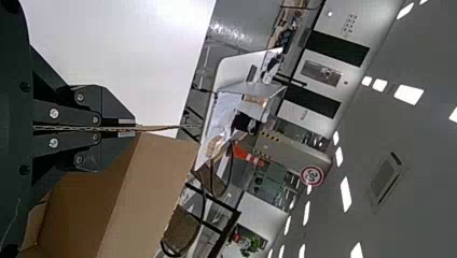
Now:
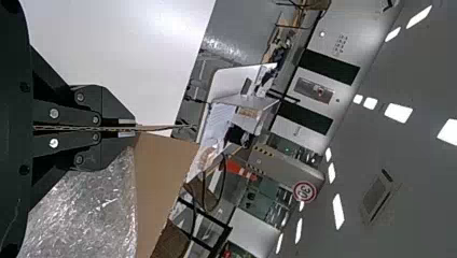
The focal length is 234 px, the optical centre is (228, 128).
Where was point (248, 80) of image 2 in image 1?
[253, 67]
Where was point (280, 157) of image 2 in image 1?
[287, 142]
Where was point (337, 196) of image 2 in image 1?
[345, 179]
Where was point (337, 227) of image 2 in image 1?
[345, 209]
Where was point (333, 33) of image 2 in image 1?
[341, 13]
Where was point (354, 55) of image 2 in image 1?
[363, 35]
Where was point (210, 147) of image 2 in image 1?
[217, 136]
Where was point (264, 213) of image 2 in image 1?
[272, 197]
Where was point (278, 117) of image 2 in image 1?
[285, 102]
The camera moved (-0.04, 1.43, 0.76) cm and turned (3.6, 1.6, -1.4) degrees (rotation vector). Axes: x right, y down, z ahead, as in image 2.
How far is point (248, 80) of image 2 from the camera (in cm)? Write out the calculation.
Same point in image 1: (253, 67)
Lens distortion: small
Without the rotation = (253, 67) rotated by (-3.6, -1.6, 1.4) degrees = (247, 83)
Disparity in y = 83 - 80 = 3 px, too small to triangulate
Depth by eye ≈ 139.2 cm
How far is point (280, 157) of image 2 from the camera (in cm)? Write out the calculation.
Same point in image 1: (287, 142)
Lens distortion: small
Without the rotation = (287, 142) rotated by (-3.6, -1.6, 1.4) degrees = (280, 158)
Disparity in y = 158 - 157 = 1 px, too small to triangulate
Depth by eye ≈ 826.9 cm
